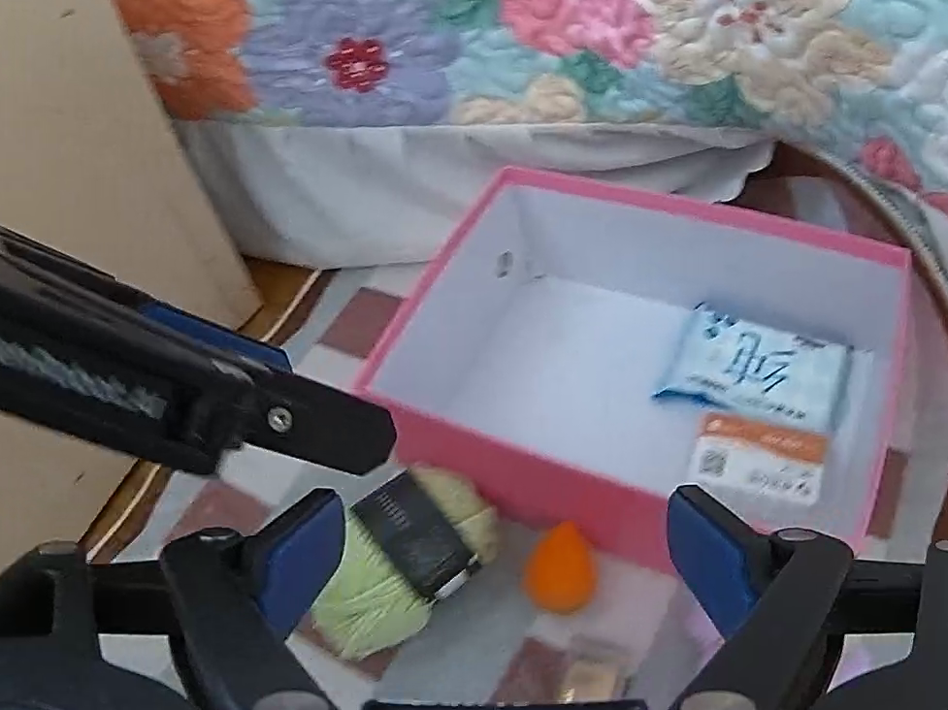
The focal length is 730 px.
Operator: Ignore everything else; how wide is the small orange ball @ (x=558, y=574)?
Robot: 0.043m
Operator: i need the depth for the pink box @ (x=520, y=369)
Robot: 0.513m
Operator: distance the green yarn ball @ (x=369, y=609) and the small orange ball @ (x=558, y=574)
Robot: 0.104m
